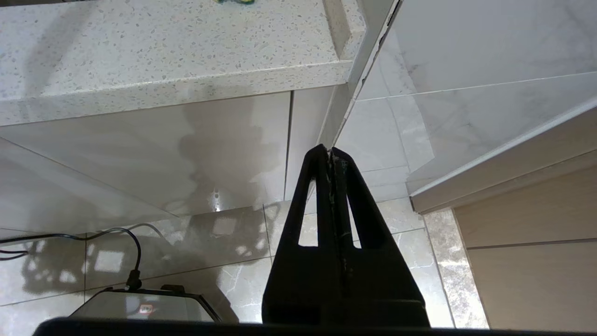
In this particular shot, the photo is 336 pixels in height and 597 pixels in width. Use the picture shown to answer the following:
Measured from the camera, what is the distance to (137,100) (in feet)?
0.920

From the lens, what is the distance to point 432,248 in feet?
3.524

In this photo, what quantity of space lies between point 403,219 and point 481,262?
0.895 feet

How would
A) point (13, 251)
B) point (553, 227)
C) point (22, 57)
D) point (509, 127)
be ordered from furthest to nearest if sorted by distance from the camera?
1. point (13, 251)
2. point (553, 227)
3. point (509, 127)
4. point (22, 57)

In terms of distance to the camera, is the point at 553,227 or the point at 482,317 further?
the point at 482,317

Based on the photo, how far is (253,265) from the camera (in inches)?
38.71

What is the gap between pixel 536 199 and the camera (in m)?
0.694

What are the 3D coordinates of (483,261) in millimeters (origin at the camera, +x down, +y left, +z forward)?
(294, -565, 937)

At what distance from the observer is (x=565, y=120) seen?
0.494 m

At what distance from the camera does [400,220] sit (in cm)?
109.2

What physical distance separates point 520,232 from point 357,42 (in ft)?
2.497

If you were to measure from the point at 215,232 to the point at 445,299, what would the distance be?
0.819m

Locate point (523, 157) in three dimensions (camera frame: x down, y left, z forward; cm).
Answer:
(-2.0, -42.8, 58.4)

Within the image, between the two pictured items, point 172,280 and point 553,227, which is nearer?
point 553,227

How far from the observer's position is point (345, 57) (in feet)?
0.921

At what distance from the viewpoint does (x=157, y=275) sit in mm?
960

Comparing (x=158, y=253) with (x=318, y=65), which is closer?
(x=318, y=65)

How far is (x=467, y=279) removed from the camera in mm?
1043

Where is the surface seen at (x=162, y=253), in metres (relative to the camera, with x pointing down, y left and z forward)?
(0.281, 0.465, 0.976)

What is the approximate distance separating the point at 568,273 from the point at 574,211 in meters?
0.151

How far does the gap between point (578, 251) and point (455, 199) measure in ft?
0.891

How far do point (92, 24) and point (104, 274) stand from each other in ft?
3.111

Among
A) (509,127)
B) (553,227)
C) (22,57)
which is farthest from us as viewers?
(553,227)
